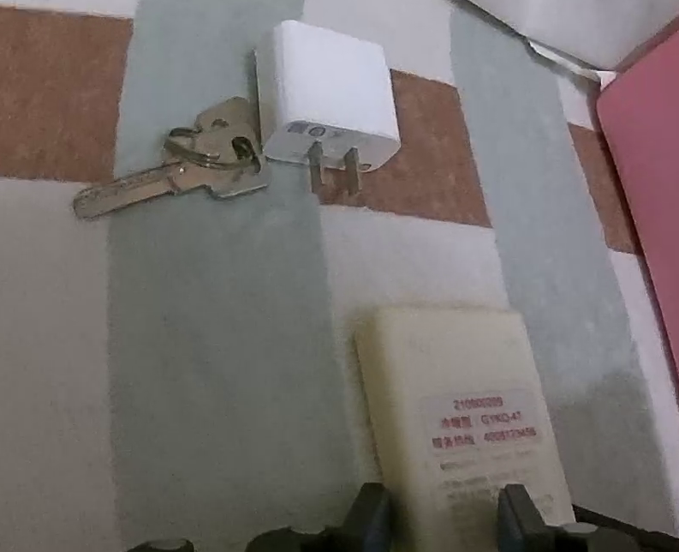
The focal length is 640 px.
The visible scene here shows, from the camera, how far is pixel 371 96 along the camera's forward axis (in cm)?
20.2

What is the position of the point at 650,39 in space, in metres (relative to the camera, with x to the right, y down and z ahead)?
(0.146, -0.121, 0.272)

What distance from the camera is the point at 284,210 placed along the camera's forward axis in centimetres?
19.7

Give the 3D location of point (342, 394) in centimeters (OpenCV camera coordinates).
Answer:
(0.0, 3.3, 17.8)

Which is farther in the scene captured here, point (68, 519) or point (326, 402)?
point (326, 402)

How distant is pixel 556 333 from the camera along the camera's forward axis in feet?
0.737

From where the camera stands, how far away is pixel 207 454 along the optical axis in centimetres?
15.5

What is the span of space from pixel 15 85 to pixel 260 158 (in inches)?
3.28

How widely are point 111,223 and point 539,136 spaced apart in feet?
0.617

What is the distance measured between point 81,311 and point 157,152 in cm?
5.6

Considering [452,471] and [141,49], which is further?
[141,49]

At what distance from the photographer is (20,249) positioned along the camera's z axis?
15.7 centimetres

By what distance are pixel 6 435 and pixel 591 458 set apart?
186 millimetres

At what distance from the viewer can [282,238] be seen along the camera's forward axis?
19.2cm

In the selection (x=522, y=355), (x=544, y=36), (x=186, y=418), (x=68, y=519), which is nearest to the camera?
(x=68, y=519)

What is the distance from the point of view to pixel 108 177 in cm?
17.7

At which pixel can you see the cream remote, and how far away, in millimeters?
[454,416], 168 millimeters

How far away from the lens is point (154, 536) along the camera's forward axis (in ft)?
0.461
